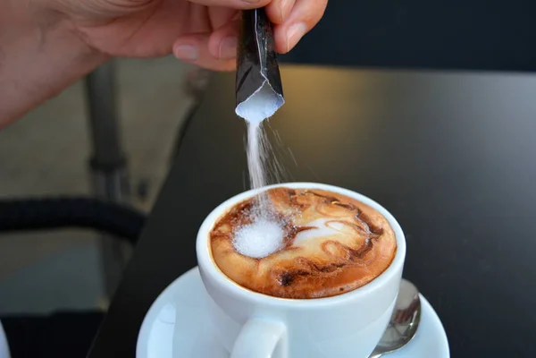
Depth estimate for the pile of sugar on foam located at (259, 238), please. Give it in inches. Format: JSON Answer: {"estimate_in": 13.9}
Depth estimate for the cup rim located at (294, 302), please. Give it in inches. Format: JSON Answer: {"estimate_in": 12.4}
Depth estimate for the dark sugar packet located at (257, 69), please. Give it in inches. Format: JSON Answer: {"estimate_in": 13.2}
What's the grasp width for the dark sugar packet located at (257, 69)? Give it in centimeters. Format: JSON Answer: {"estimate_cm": 1.7}
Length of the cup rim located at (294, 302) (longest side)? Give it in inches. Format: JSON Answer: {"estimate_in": 3.2}
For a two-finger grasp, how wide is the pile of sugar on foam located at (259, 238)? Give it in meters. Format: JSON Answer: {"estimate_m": 0.022}
